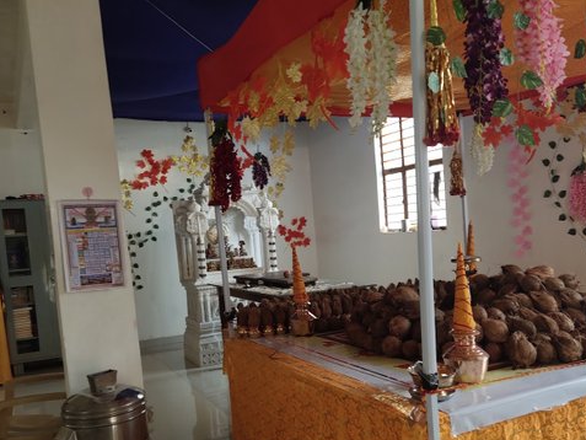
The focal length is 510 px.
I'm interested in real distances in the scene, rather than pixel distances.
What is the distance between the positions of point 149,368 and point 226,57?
4040 mm

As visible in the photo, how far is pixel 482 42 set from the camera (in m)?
1.45

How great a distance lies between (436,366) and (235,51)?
1877mm

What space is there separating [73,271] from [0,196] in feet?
13.7

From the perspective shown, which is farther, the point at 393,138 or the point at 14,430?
the point at 393,138

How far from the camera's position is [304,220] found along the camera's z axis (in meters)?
8.39

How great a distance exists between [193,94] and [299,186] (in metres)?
3.43

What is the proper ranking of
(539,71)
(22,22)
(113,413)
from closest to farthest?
1. (539,71)
2. (113,413)
3. (22,22)

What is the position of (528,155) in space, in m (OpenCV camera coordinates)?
(2.10, -0.58, 4.53)

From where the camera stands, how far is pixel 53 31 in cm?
277

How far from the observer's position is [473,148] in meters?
2.66

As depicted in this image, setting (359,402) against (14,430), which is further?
(14,430)

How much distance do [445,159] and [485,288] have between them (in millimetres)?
3588

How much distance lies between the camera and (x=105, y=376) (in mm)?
2642

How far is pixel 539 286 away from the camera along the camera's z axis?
2381 millimetres

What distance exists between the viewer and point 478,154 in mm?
2631

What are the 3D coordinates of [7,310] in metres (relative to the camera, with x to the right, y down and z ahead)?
(-3.16, 1.00, 5.73)

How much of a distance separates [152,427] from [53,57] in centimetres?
267

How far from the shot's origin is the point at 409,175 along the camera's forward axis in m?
6.62

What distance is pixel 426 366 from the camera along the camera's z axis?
4.96 ft

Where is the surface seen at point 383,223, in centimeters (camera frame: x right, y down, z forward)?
(127, 4, 713)

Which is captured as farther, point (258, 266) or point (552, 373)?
point (258, 266)

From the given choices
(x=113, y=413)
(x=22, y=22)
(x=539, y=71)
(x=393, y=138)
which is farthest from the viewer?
(x=393, y=138)
